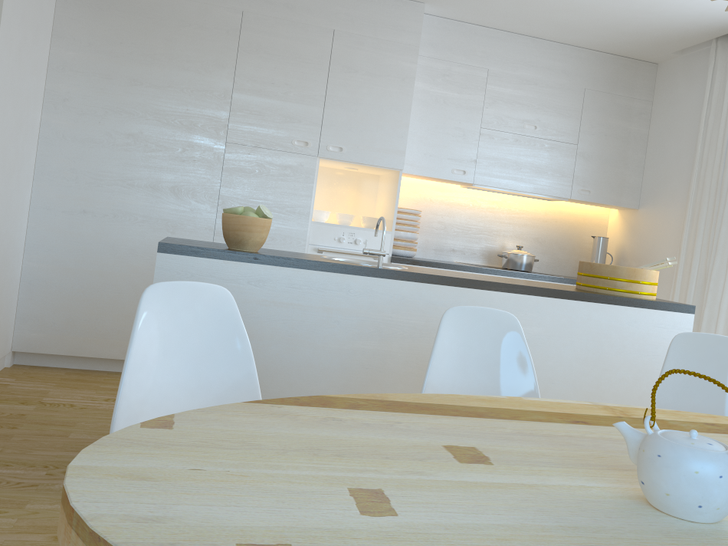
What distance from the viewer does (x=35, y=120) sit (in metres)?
3.98

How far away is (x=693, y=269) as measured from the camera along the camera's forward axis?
4488 millimetres

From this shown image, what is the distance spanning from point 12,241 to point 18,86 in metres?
0.88

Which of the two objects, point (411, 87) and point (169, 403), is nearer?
point (169, 403)

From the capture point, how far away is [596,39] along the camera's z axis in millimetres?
4836

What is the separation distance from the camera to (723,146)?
435 centimetres

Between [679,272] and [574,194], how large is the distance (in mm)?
962

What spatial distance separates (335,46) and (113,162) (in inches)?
63.4

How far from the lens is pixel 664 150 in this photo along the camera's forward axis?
16.5 feet

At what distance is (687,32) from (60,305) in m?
4.43

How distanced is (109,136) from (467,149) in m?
2.44

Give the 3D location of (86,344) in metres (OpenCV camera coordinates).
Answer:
(-1.72, 0.44, 4.26)

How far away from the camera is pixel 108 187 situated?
421 cm

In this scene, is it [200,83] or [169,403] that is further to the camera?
[200,83]

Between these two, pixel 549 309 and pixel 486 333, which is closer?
pixel 486 333

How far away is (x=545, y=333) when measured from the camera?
9.76 feet

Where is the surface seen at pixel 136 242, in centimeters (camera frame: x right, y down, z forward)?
(-143, -19, 428)

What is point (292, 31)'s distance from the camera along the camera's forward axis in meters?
4.37

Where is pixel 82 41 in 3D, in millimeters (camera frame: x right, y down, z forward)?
(-1720, -1416, 4098)

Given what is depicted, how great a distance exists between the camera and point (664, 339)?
10.2 ft

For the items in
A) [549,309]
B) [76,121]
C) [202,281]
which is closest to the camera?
[202,281]

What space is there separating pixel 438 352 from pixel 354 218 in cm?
317

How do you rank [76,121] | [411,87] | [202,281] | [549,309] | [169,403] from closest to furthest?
[169,403] → [202,281] → [549,309] → [76,121] → [411,87]
